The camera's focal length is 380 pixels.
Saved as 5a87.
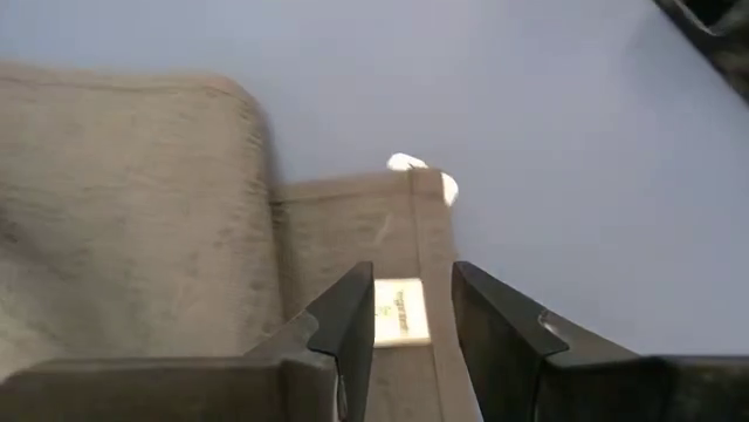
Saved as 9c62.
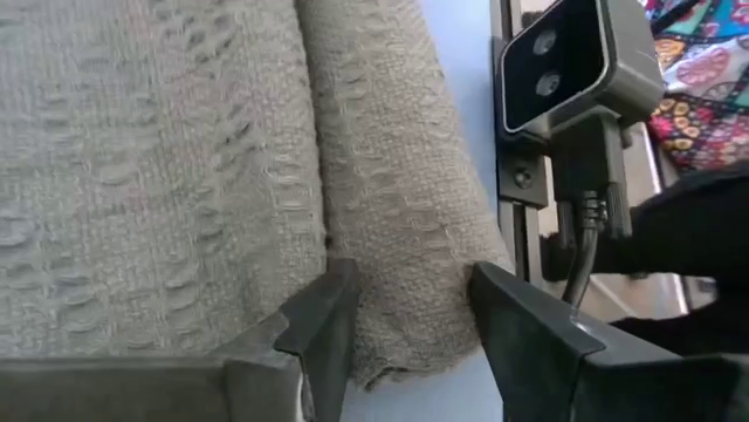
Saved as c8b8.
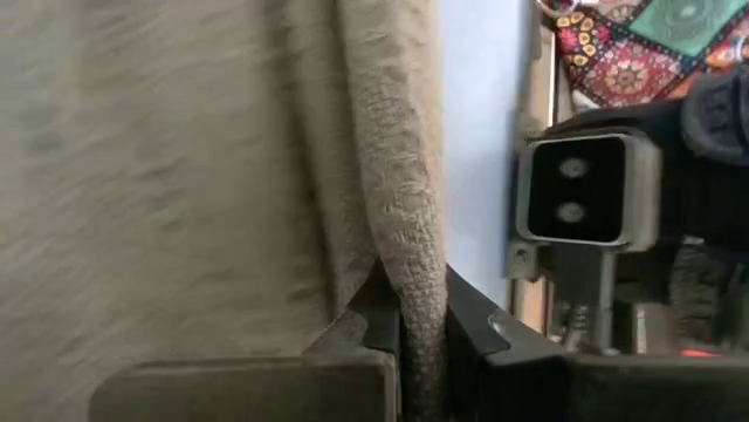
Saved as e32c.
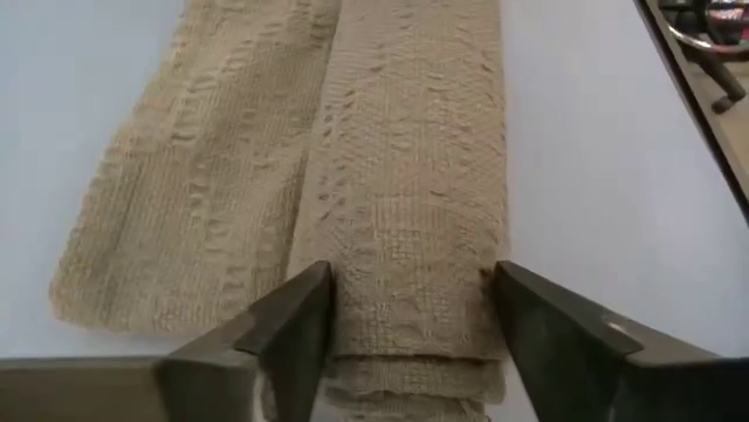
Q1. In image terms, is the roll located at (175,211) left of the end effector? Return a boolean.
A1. true

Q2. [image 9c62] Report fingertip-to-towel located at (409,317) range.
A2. 11 millimeters

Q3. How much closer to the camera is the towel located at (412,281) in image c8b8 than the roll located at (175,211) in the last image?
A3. 54 millimeters

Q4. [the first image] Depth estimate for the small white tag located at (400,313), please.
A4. 157 millimeters

